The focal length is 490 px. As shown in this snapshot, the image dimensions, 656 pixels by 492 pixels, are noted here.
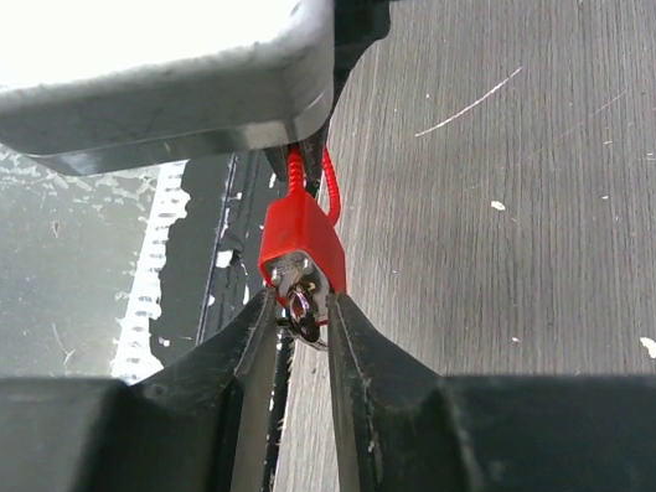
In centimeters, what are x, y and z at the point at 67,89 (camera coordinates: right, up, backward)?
(-2.4, 1.5, -4.4)

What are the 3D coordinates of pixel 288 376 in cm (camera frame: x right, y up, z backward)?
(-2.5, -8.1, -30.3)

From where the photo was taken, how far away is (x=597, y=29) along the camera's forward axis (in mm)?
310

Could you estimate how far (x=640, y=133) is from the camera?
0.282 metres

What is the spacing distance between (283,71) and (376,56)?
0.336m

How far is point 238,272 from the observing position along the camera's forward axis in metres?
0.336

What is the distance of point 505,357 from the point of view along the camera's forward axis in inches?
10.54

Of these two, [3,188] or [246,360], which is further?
[3,188]

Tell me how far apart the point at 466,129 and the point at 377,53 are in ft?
0.308

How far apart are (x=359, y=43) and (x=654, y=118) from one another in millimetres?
255

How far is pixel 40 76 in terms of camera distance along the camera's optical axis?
0.142 ft

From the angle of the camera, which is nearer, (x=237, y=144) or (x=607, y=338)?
(x=237, y=144)

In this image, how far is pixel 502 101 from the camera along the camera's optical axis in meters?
0.315

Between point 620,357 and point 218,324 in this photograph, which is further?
point 218,324

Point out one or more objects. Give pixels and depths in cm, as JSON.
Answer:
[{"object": "key", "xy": [303, 306], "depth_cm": 14.6}]

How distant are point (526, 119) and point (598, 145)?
1.72 inches

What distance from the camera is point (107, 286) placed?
0.365 metres

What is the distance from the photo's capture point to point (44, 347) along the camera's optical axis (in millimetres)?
366
